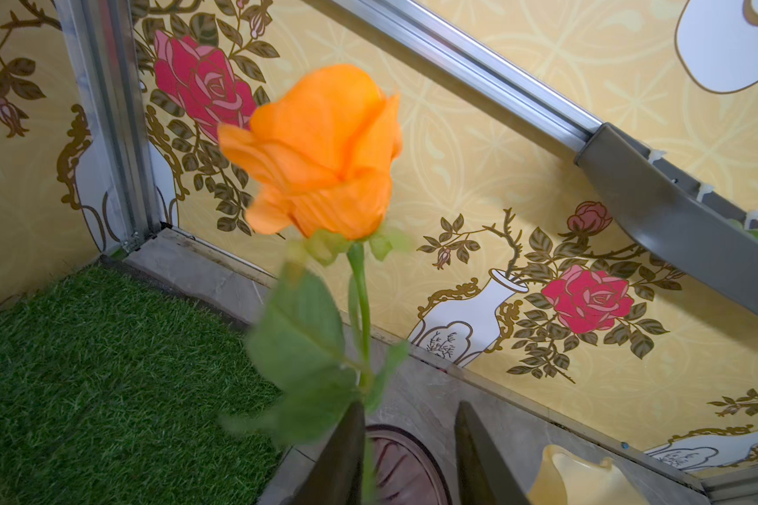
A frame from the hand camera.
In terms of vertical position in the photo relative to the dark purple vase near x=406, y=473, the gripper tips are further up.
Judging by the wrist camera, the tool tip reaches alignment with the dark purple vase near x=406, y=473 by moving down.
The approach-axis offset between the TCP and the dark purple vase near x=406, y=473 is 5.4cm.
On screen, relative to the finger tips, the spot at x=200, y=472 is lower.
